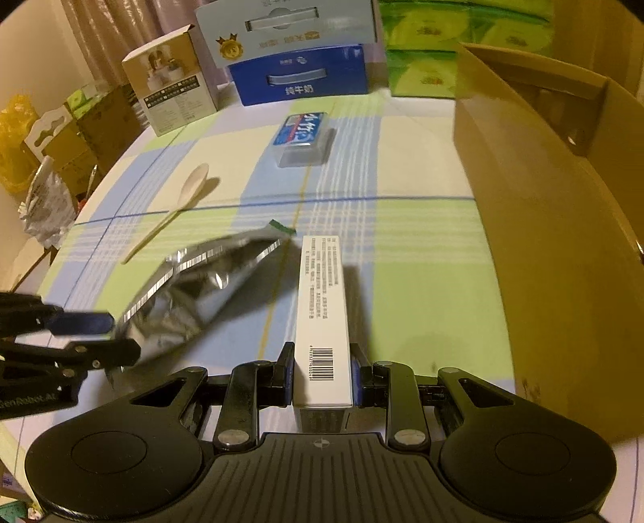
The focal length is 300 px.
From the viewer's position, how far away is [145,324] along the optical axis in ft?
0.589

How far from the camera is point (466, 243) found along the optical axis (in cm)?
22.9

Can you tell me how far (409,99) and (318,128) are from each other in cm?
18.6

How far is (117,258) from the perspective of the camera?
0.300 m

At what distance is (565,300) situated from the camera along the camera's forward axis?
103mm

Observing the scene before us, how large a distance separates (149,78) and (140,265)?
365mm

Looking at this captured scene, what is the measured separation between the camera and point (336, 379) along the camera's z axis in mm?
113

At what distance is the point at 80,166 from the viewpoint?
837 mm

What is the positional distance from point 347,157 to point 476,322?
22.4 centimetres

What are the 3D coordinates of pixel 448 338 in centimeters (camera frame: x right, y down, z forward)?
(8.6, 4.0, 18.8)

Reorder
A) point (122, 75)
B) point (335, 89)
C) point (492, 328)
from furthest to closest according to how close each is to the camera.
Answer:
1. point (122, 75)
2. point (335, 89)
3. point (492, 328)

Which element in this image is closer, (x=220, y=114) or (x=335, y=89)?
(x=335, y=89)

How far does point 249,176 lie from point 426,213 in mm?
203

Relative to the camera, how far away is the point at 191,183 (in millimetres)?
329

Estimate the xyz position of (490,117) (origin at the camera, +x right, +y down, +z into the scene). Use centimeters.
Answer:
(12.5, -11.9, 17.3)

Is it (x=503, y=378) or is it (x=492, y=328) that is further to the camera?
(x=492, y=328)

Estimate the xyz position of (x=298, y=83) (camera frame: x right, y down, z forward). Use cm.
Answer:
(-3.7, -31.7, 41.5)

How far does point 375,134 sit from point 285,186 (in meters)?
0.136

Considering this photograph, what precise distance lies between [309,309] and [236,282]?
0.078 m

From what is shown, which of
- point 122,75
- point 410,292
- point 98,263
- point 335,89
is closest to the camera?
point 410,292

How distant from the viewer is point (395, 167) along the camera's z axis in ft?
0.971

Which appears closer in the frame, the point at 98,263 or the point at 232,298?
the point at 232,298

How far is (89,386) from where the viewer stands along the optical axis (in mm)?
207
